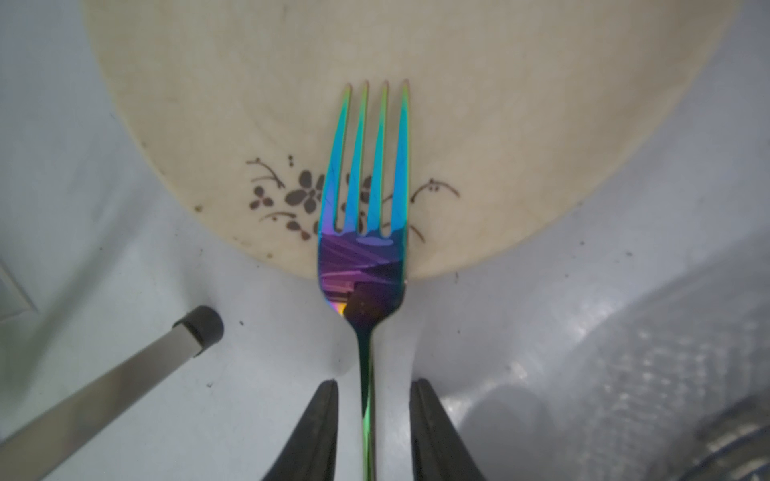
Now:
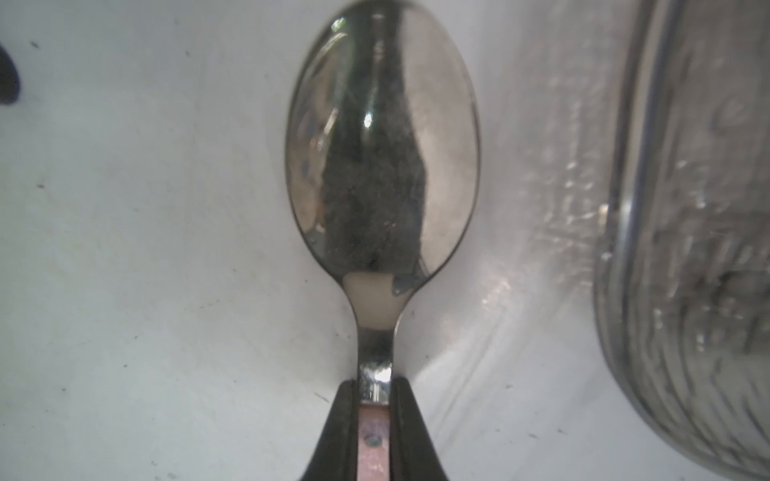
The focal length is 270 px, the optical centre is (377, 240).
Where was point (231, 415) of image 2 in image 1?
out of view
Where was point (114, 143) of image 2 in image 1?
[272, 385]
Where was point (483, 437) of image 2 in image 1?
out of view
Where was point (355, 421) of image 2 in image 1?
on the gripper
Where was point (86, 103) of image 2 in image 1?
[261, 360]
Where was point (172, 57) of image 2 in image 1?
[328, 359]
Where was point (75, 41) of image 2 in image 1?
[268, 331]
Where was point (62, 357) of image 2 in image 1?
out of view
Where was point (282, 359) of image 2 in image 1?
out of view
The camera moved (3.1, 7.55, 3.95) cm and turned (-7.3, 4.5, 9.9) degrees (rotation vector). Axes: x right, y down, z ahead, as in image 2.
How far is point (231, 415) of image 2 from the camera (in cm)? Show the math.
Match in image 1: out of view, so can't triangulate
Depth: about 11.0 cm
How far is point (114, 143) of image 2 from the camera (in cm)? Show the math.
Match in image 1: (272, 385)
Lens distortion: small, but non-square pixels can throw off triangulation
Depth: about 7.7 cm
